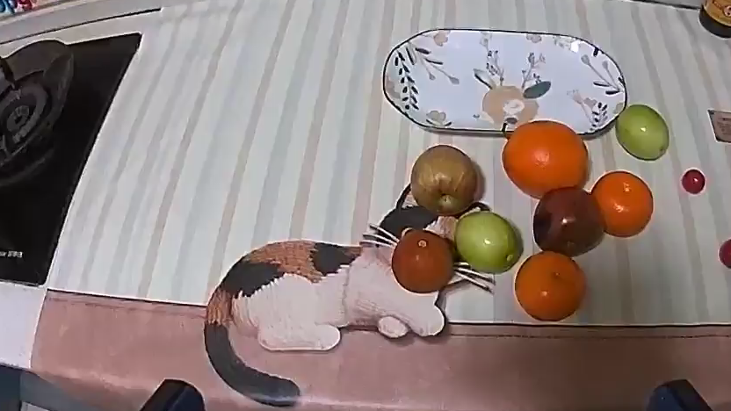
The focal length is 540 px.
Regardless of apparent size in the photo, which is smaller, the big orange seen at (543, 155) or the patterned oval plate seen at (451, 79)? big orange
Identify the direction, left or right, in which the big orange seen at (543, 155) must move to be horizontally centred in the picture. left
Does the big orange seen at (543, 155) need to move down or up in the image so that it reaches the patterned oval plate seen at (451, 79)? up
